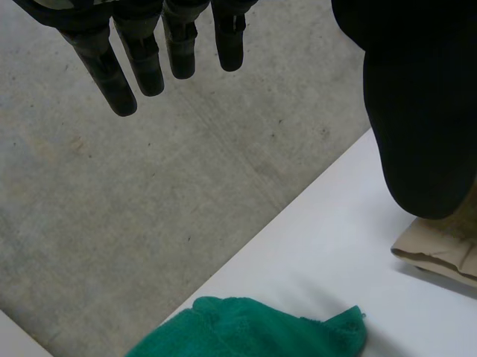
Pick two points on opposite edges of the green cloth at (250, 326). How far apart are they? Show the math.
True size ≈ 21.6 cm
Opposite edges: (159, 326), (365, 326)
Size in the image = 365 - 159 = 206 px
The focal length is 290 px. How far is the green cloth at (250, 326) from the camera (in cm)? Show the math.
Distance = focal length * true size / size in the image = 290 * 21.6 / 206 = 30.4 cm
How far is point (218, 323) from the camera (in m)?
0.343
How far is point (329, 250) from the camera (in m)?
0.424
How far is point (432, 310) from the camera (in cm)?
24.8
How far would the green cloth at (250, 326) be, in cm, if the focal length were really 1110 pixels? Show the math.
Distance = focal length * true size / size in the image = 1110 * 21.6 / 206 = 116.4 cm
